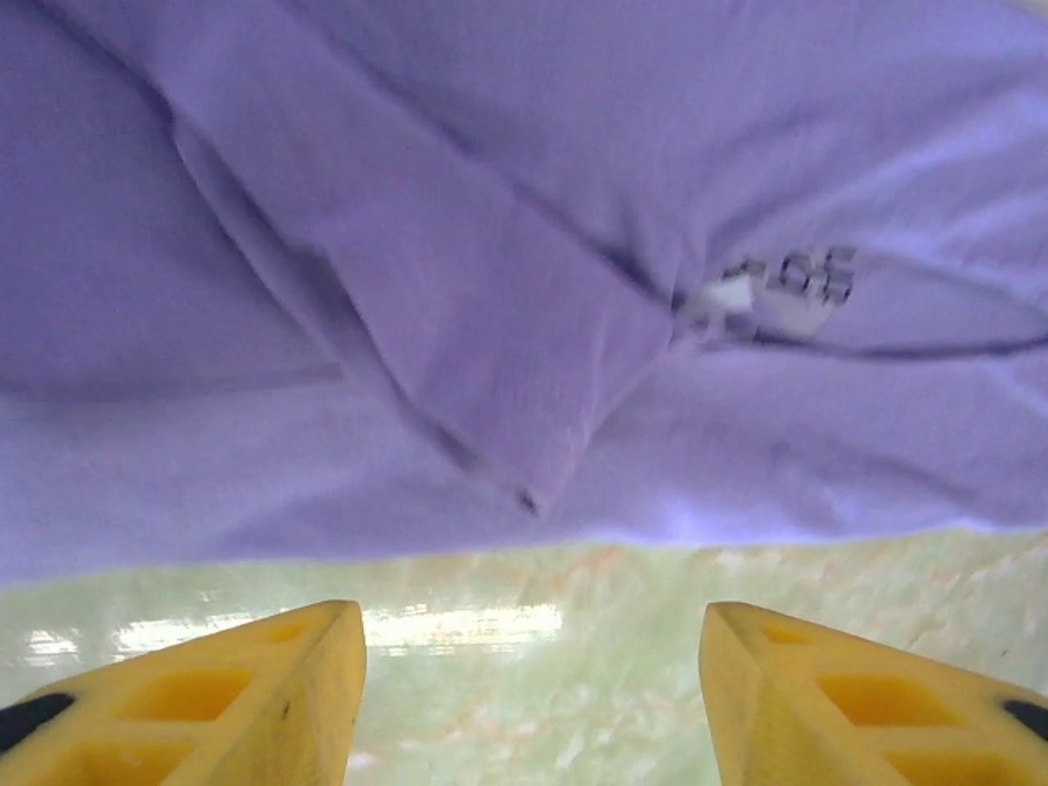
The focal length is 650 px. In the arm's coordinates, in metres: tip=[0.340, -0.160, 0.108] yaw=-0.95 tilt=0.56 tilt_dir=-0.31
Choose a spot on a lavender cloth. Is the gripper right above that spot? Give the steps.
Lavender cloth: at (347, 262)
Where the gripper would land: (381, 443)
Offset right in the picture ≈ -0.007 m
Offset up in the picture ≈ 0.048 m
Picture right, in the arm's axes = (cos(yaw), sin(yaw)) = (cos(-0.95), sin(-0.95)) = (0.582, -0.813)
Picture up, in the arm's axes = (-sin(yaw), cos(yaw)) = (0.813, 0.582)
Move = offset right × picture right + offset up × picture up = -0.007 × (0.582, -0.813) + 0.048 × (0.813, 0.582) = (0.035, 0.034) m
Goal = tip + move = (0.340, -0.160) + (0.035, 0.034) = (0.375, -0.126) m
Distance to move = √(0.035² + 0.034²) = 0.049 m
Lined up (within 0.02 m)? 0.049 ≥ 0.02, so no
